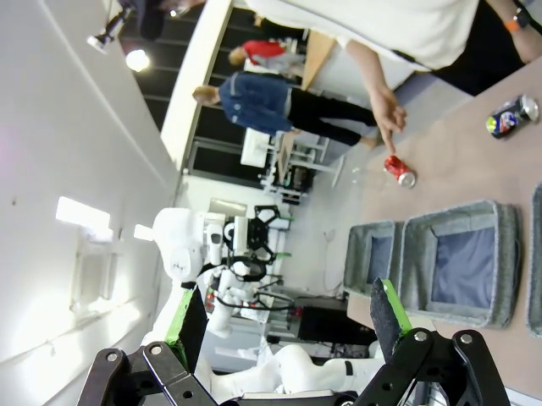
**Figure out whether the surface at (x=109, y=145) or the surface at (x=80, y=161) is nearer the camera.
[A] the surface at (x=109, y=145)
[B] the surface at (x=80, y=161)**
[B]

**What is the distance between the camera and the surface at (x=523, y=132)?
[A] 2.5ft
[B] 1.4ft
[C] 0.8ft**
[B]

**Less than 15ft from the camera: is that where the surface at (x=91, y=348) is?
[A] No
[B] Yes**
[B]

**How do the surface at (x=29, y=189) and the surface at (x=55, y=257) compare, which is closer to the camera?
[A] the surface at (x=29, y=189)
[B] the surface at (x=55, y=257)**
[A]

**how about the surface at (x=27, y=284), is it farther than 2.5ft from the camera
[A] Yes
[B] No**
[A]

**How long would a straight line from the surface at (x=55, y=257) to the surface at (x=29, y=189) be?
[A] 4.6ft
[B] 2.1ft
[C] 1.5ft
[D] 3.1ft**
[B]

